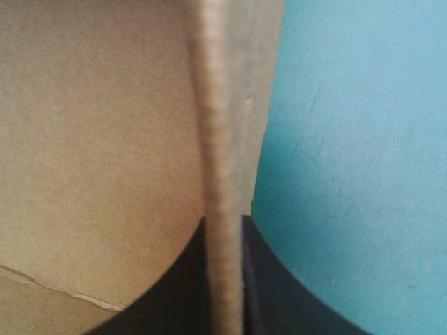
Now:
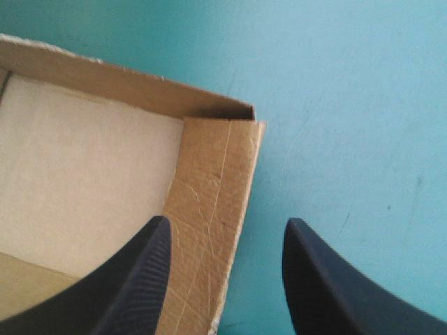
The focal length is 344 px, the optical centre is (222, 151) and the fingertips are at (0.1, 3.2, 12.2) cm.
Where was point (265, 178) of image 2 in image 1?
[353, 209]
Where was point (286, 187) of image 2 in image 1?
[380, 222]
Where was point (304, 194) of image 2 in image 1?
[403, 233]
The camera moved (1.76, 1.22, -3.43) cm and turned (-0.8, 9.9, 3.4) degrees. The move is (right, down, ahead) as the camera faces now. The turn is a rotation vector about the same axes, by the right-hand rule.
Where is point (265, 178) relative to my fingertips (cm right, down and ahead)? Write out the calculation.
In image 1: (353, 209)
Lens distortion: small
Without the rotation = (353, 209) rotated by (0.8, -9.9, -3.4) degrees = (291, 196)
Parallax in x = 291 - 265 = 26 px
Pixels from centre = 291 - 222 = 69 px
Depth = (focal length * move right - pixels from centre * move ahead) / parallax = (344 * 1.76 - 69 * (-3.43)) / 26 = (605.44 - (-236.67)) / 26 = 842.11 / 26 = 32.4 cm
Right of the camera = (x - centre x) * depth / focal length = (265 - 222) * 32.4 / 344 = 4.0 cm
Down from the camera = (y - centre y) * depth / focal length = (178 - 151) * 32.4 / 344 = 2.5 cm
Offset = (right, down, depth) - fingertips = (4.0, 2.5, 32.4) - (0.1, 3.2, 12.2) = (3.9, -0.7, 20.2) cm
Would the fingertips close on that exact spot? no
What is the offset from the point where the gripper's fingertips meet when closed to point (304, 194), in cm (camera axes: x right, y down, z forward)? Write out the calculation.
In image 1: (403, 233)
Lens distortion: small
Without the rotation = (403, 233) rotated by (0.8, -9.9, -3.4) degrees = (336, 214)
Parallax in x = 336 - 304 = 32 px
Pixels from centre = 336 - 222 = 114 px
Depth = (focal length * move right - pixels from centre * move ahead) / parallax = (344 * 1.76 - 114 * (-3.43)) / 32 = (605.44 - (-391.02)) / 32 = 996.46 / 32 = 31.1 cm
Right of the camera = (x - centre x) * depth / focal length = (304 - 222) * 31.1 / 344 = 7.4 cm
Down from the camera = (y - centre y) * depth / focal length = (194 - 151) * 31.1 / 344 = 3.9 cm
Offset = (right, down, depth) - fingertips = (7.4, 3.9, 31.1) - (0.1, 3.2, 12.2) = (7.3, 0.7, 18.9) cm
Would the fingertips close on that exact spot? no
